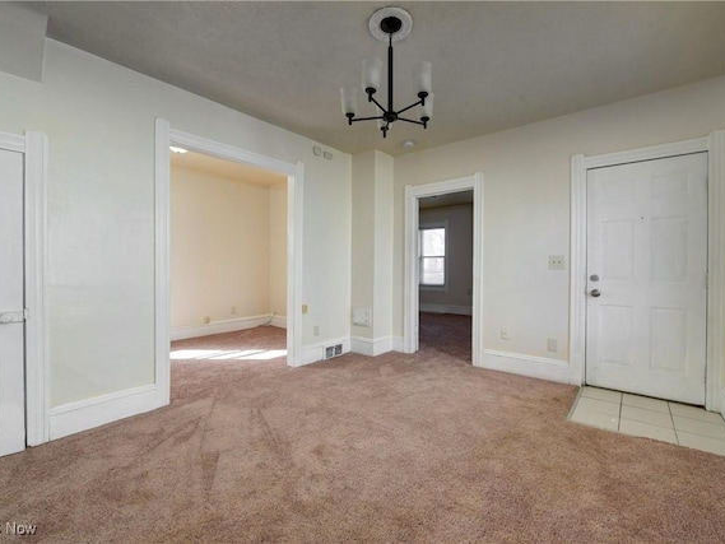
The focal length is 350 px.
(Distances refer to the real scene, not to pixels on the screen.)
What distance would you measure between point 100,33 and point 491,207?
3.48m

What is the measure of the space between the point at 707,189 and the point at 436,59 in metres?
2.31

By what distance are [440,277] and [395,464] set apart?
22.3 feet

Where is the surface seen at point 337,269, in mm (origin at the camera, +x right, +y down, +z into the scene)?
(-311, -32, 4341)

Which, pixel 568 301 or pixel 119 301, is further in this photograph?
pixel 568 301

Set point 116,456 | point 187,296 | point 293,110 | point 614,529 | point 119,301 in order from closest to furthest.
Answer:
point 614,529
point 116,456
point 119,301
point 293,110
point 187,296

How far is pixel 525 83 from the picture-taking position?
268 cm

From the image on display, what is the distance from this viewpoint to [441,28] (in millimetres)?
2077

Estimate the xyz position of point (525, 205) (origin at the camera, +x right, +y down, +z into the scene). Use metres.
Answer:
(1.68, -0.68, 3.50)

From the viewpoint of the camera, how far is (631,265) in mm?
2929

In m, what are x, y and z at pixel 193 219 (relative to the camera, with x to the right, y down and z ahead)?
(-2.67, -0.83, 5.56)

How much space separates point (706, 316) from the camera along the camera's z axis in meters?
2.60

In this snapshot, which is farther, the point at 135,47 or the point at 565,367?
the point at 565,367

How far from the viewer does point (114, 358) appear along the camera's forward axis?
2.55 meters

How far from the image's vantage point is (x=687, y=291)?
2.68m

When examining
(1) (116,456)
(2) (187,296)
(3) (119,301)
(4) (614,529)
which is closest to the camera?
(4) (614,529)

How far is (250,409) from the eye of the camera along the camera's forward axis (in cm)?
271

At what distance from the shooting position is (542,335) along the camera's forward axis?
3.39 metres

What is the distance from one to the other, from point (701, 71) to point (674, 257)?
4.55 feet

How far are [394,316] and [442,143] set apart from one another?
221 cm

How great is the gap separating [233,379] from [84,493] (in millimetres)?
1704

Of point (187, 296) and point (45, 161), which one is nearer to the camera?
point (45, 161)

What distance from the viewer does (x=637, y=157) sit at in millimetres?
2879
